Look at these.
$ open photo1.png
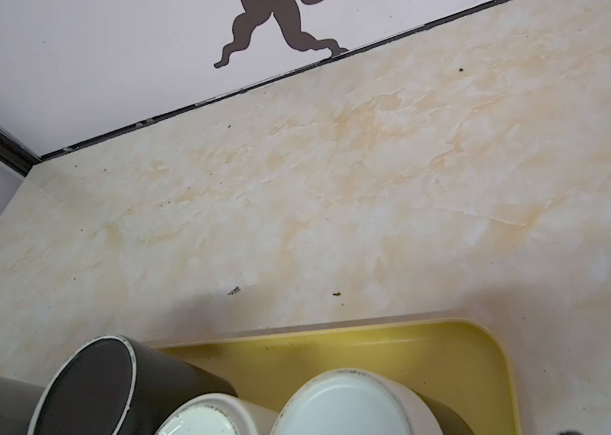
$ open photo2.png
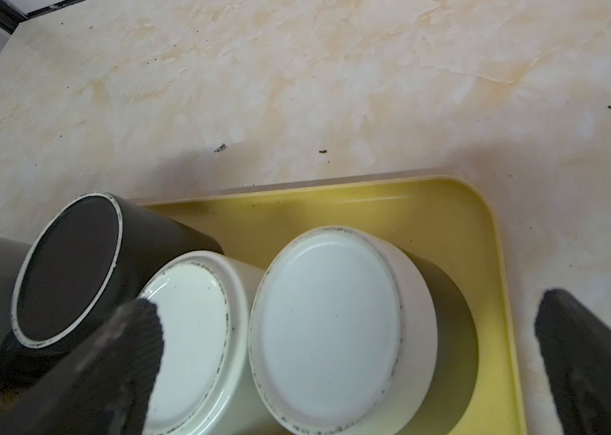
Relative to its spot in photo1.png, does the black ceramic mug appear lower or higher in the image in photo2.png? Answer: Higher
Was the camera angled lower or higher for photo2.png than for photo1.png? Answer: Lower
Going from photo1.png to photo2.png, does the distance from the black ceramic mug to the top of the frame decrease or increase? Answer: Decrease
